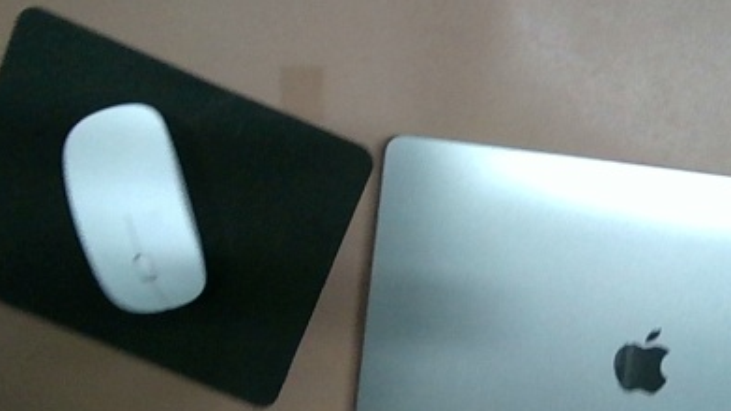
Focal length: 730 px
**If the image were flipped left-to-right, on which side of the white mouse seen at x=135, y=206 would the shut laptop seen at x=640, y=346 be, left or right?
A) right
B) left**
B)

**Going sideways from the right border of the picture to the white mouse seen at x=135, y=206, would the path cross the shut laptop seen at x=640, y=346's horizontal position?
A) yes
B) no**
A)

